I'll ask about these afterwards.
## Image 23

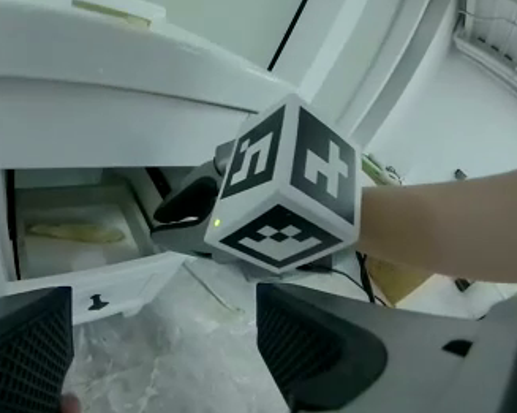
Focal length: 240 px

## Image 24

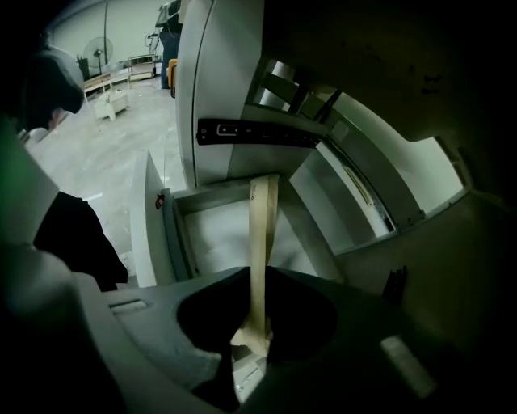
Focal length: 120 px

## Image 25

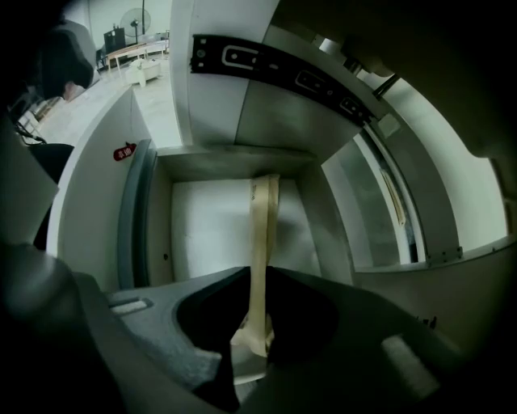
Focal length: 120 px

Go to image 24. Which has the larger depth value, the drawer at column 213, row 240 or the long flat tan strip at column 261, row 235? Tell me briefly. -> It's the drawer.
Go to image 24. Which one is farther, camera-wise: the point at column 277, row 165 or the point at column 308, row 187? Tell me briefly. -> The point at column 308, row 187 is deeper.
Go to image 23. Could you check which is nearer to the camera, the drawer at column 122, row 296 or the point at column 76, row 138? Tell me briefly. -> The closer one is the point at column 76, row 138.
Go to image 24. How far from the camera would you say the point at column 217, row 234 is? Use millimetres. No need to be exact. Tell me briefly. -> Roughly 212 millimetres from the viewpoint.
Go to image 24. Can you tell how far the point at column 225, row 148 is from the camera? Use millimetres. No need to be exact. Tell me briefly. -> Roughly 153 millimetres from the viewpoint.
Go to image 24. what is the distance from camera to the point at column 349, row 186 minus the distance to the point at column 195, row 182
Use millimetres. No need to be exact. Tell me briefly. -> By about 197 millimetres.
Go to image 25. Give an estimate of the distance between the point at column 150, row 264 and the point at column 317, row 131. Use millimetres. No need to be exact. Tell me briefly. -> They're about 236 millimetres apart.
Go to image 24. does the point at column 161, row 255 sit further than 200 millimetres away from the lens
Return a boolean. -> false
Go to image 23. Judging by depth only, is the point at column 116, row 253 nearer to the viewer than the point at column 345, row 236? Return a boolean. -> false
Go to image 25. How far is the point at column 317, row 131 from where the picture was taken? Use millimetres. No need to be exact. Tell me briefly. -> 142 millimetres, roughly.
